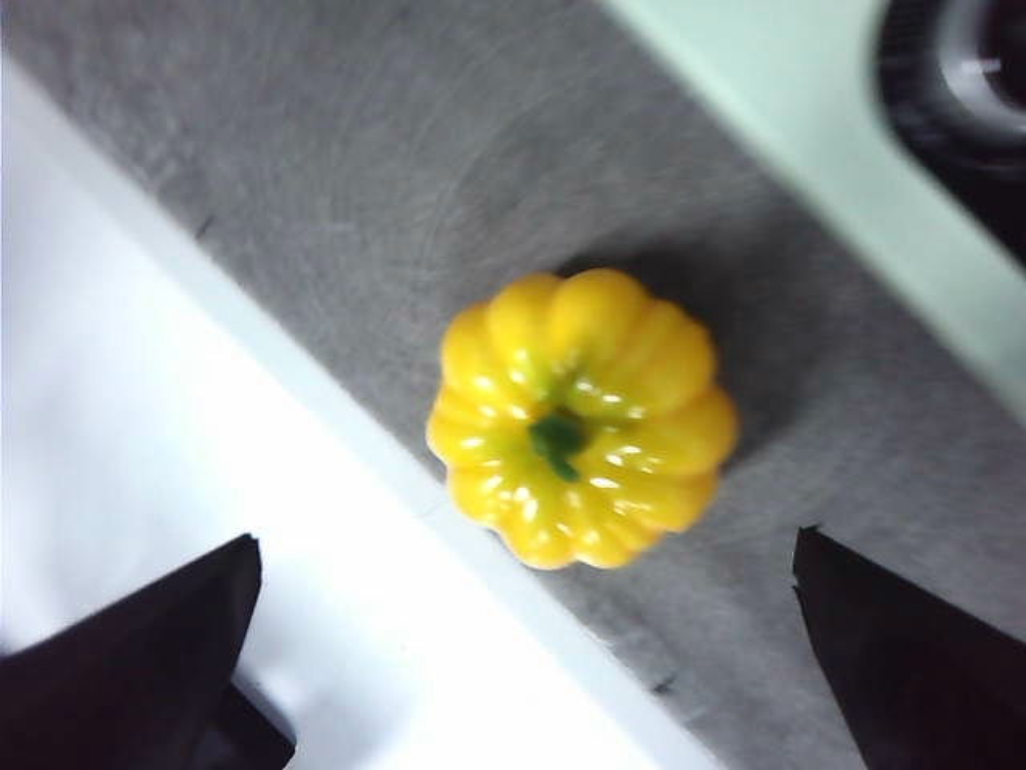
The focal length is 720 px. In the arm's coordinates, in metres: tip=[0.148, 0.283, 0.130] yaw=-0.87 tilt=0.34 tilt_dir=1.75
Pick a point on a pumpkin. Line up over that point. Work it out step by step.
Pumpkin: pixel (582, 421)
Going straight down, the gripper lands at: (598, 456)
Gap right in the picture: about -0.004 m
Gap up in the picture: about 0.009 m
Picture right, in the arm's axes = (cos(yaw), sin(yaw)) = (cos(-0.87), sin(-0.87)) = (0.645, -0.764)
Picture up, in the arm's axes = (-sin(yaw), cos(yaw)) = (0.764, 0.645)
Move = gap right * picture right + gap up * picture up = -0.004 * (0.645, -0.764) + 0.009 * (0.764, 0.645) = (0.004, 0.009) m
New position = tip + move = (0.148, 0.283) + (0.004, 0.009) = (0.152, 0.292) m
Length of the move = sqrt(0.004^2 + 0.009^2) = 0.010 m
Lined up before moving (within 0.02 m)? 0.010 < 0.02, so yes
